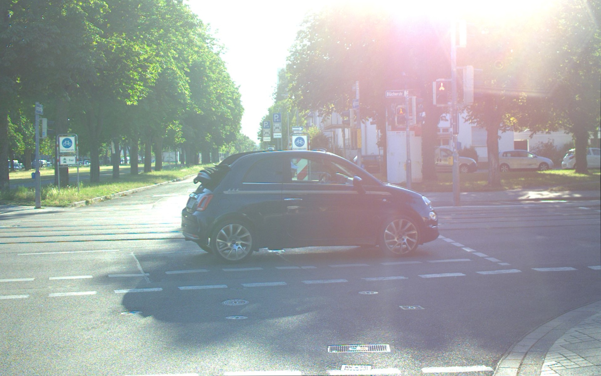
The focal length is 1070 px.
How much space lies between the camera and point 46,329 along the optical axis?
9462 millimetres

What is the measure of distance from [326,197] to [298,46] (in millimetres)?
41632

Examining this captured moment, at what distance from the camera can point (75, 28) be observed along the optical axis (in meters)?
37.7

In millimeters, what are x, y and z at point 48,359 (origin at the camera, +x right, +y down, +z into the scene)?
(-1901, 1324, 8171)

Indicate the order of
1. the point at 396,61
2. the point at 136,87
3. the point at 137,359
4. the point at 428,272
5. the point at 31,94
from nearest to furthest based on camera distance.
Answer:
the point at 137,359, the point at 428,272, the point at 396,61, the point at 31,94, the point at 136,87

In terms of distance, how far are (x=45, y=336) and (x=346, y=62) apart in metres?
37.2

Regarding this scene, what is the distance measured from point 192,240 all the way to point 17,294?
262 centimetres

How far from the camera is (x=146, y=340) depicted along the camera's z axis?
903 cm

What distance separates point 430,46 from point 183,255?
23.5 metres

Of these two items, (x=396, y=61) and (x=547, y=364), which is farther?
(x=396, y=61)

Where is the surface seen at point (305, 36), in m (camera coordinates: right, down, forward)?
(0.40, -7.77, 56.86)

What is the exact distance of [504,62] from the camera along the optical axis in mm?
35484

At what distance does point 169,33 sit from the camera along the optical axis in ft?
165

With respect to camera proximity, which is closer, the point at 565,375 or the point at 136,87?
the point at 565,375

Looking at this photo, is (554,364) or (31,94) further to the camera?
(31,94)

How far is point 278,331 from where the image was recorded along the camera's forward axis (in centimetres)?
929

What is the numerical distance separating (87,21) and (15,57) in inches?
137

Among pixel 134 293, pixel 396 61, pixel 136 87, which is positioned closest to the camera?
pixel 134 293

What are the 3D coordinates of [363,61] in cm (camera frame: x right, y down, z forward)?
(270, -502, 4428)

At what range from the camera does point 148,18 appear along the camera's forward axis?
4732cm

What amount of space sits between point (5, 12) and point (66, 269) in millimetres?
28034

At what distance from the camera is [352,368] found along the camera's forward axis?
7775mm

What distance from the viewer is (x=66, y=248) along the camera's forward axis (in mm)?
16586
